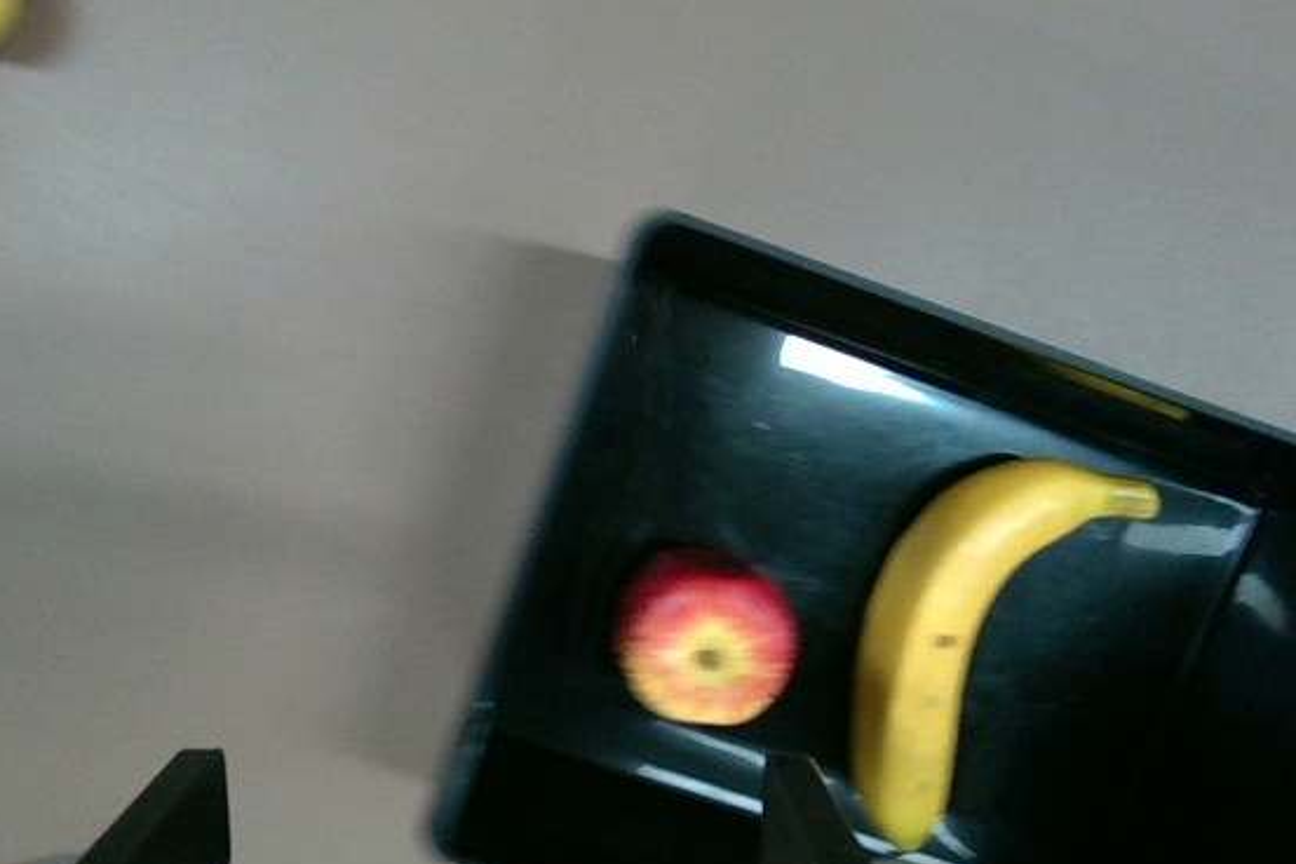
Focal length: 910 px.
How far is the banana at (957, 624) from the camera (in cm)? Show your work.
Physical size ≈ 16.1 cm
Endpoints: (852, 773), (1071, 465)
Size in the image = √((1071 − 852)² + (773 − 465)²) = 378 px
Depth = focal length × physical size / size in the image = 910 × 16.1 / 378 = 38.8 cm
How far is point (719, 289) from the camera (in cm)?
38.8
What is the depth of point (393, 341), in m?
0.398
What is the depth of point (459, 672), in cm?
41.8
